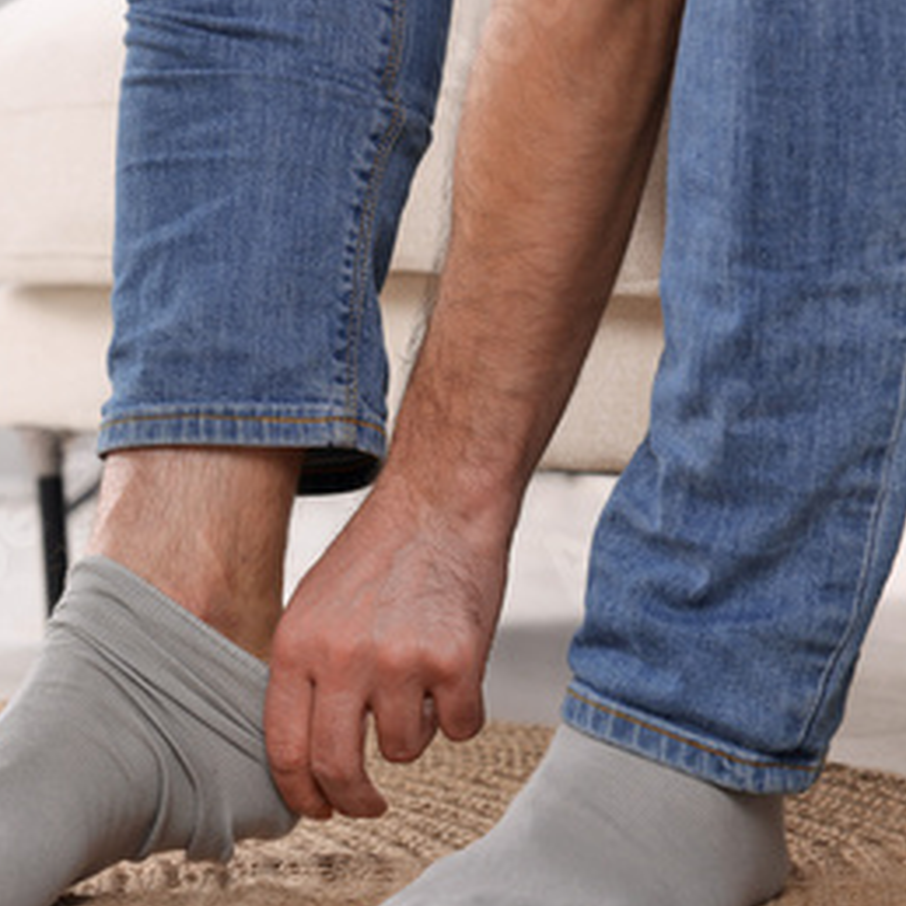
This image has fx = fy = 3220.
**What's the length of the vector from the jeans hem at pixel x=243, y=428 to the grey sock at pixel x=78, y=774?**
0.6 ft

